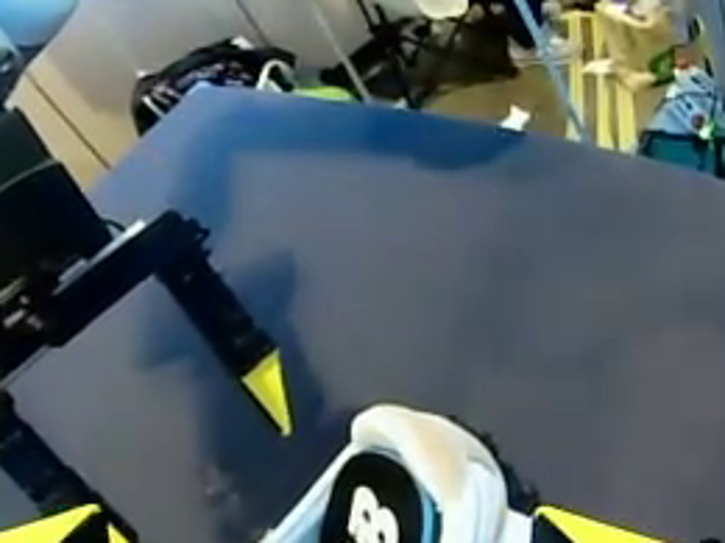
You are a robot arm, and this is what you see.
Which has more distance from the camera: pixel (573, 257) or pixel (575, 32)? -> pixel (575, 32)
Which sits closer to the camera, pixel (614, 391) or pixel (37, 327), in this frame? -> pixel (37, 327)
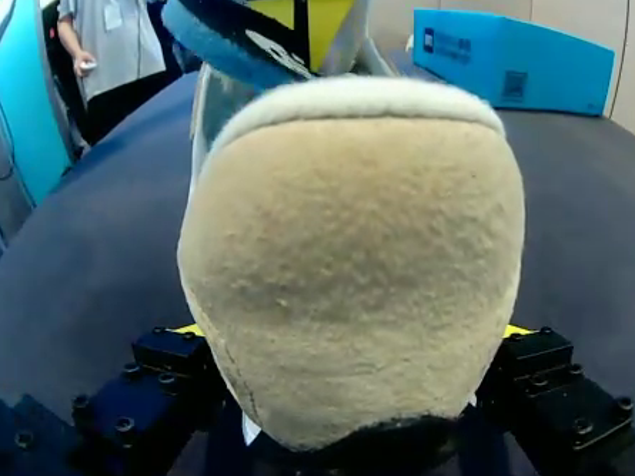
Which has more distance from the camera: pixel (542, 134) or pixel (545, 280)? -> pixel (542, 134)
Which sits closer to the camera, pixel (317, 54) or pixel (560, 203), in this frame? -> pixel (317, 54)
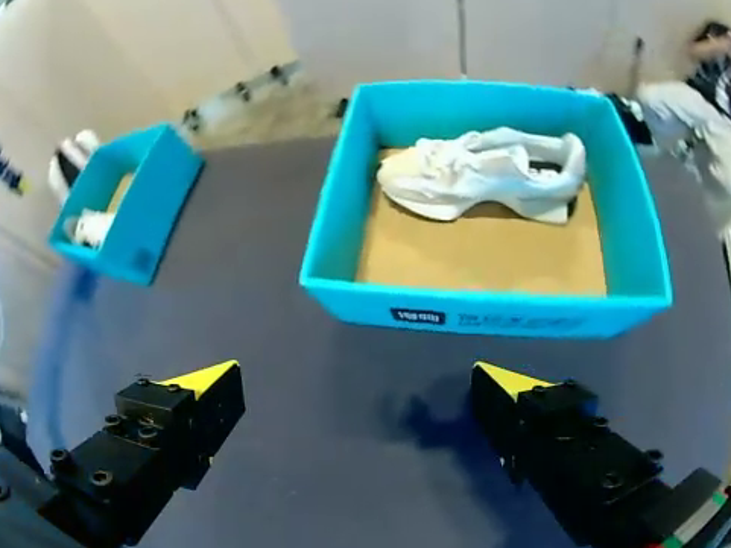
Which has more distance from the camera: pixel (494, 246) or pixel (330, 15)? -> pixel (330, 15)
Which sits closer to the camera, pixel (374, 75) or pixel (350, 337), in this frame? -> pixel (350, 337)
